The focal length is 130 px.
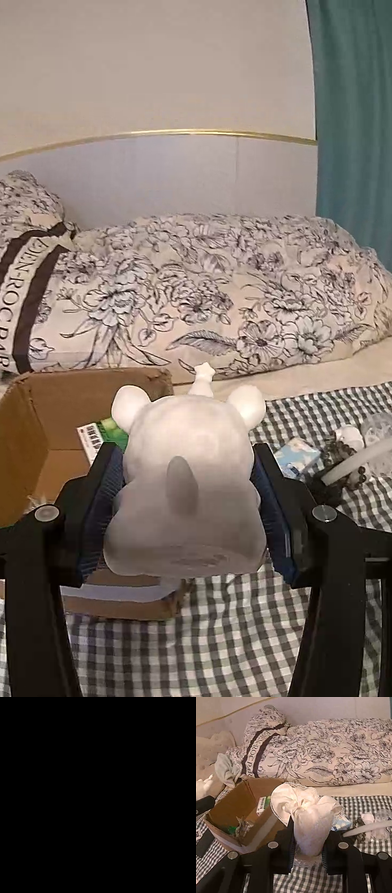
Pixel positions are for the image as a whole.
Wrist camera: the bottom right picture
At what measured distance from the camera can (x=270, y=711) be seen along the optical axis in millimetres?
984

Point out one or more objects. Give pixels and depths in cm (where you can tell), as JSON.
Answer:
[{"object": "blue tissue pack", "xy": [342, 824], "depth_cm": 41.3}, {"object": "box", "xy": [236, 804], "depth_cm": 52.3}, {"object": "white strip", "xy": [372, 827], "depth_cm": 31.8}, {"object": "green-and-white packet", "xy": [262, 805]}]

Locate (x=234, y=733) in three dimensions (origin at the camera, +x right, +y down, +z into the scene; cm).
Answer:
(-86.8, -85.8, 162.9)

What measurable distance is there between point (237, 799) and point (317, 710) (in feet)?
3.554

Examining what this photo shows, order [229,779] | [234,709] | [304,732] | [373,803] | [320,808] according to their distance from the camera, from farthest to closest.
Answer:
[234,709] → [229,779] → [304,732] → [373,803] → [320,808]

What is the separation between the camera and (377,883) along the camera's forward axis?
0.163ft

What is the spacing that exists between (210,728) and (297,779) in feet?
5.189

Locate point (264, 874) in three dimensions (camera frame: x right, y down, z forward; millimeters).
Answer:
(-15, 40, 58)

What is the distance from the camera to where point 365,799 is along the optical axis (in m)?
0.478

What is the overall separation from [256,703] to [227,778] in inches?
40.88

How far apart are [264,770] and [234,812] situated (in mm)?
281

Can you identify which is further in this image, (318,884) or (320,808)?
(318,884)

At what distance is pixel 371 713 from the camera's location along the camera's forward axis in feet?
2.894

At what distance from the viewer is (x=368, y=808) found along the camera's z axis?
1.451ft

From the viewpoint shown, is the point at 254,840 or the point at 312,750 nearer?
the point at 254,840

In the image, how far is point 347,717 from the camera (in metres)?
0.999

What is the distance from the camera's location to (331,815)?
0.326 feet

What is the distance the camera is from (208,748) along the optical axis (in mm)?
1336
